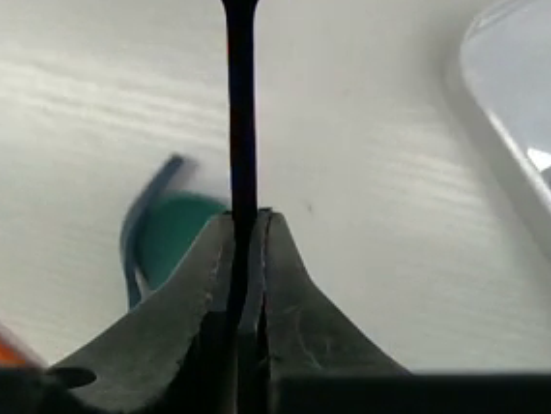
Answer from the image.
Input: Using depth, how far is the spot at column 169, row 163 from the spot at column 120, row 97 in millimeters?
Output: ~31 millimeters
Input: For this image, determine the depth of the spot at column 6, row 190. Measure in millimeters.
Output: ~282 millimeters
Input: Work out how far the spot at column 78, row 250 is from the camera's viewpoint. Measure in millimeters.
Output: ~280 millimeters
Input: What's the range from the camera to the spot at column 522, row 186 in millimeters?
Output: ~262 millimeters
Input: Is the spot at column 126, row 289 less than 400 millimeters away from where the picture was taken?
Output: yes
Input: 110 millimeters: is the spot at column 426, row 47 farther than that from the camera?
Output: yes
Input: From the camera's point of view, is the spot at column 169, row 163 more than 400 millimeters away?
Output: no
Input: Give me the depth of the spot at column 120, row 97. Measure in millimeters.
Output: ~277 millimeters
